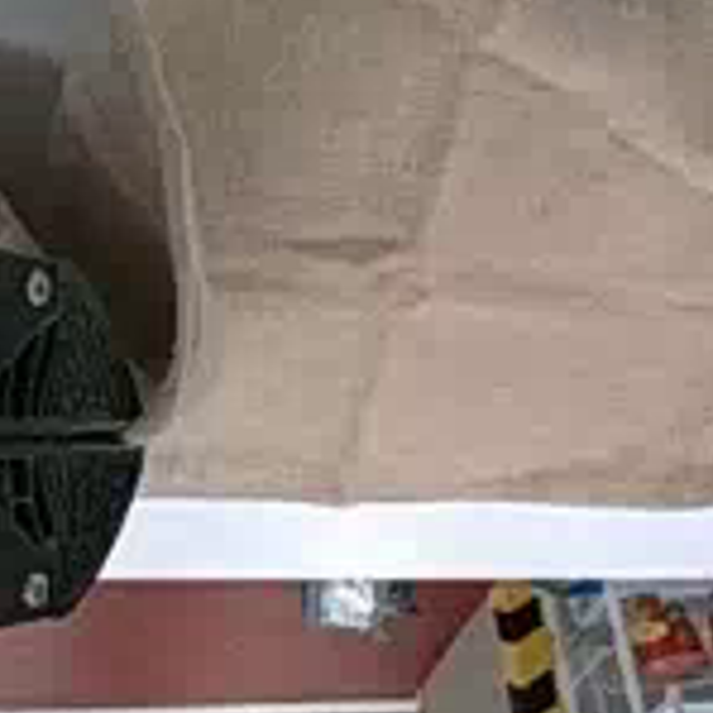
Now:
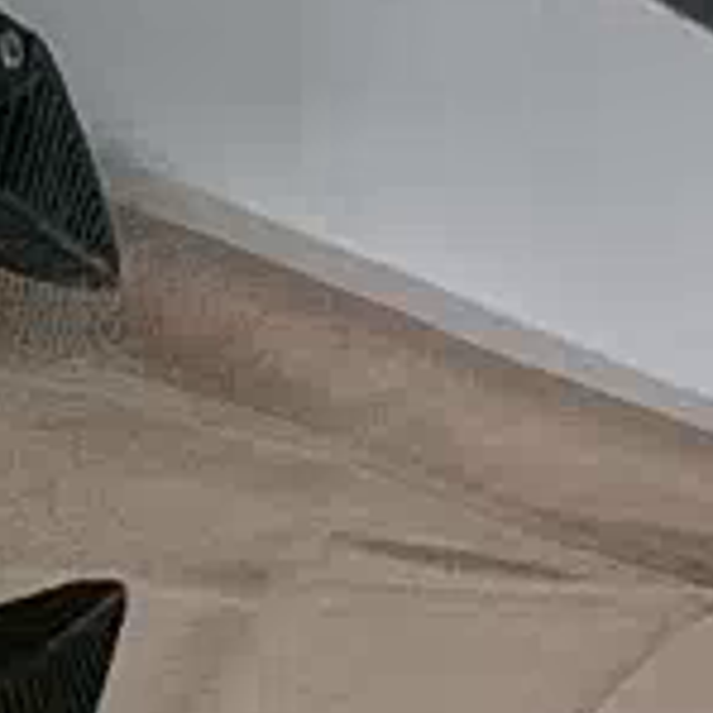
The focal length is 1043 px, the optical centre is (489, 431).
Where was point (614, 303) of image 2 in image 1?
out of view
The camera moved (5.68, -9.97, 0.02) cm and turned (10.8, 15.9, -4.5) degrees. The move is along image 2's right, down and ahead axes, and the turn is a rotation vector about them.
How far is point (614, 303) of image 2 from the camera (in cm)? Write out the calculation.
In image 1: out of view, so can't triangulate
Estimated depth ≈ 32.1 cm
